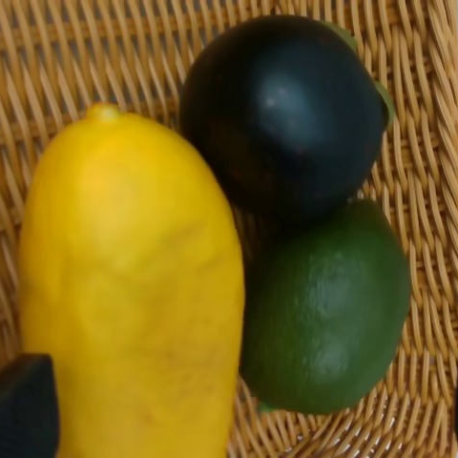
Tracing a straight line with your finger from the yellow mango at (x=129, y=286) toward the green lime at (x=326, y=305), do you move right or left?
right
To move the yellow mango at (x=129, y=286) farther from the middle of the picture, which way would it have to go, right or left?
left
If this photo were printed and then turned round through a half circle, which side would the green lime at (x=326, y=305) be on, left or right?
left
